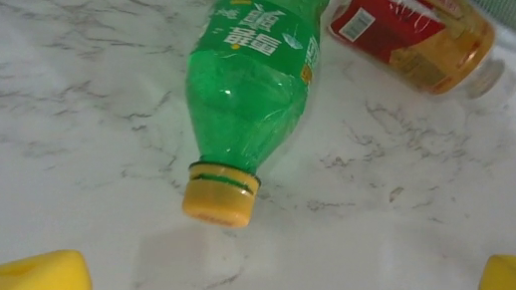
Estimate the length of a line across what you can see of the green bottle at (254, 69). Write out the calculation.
Physical size ≈ 5.5 cm
Edges: (191, 52), (309, 84)
Size in pixels = √((309 − 191)² + (84 − 52)²) = 122 px
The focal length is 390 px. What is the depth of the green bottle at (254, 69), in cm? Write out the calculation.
Depth = focal length × physical size / size in pixels = 390 × 5.5 / 122 = 17.6 cm
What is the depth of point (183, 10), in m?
0.227
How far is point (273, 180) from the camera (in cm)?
21.4
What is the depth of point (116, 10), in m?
0.210
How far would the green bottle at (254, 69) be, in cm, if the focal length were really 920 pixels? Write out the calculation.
Depth = focal length × physical size / size in pixels = 920 × 5.5 / 122 = 41.5 cm
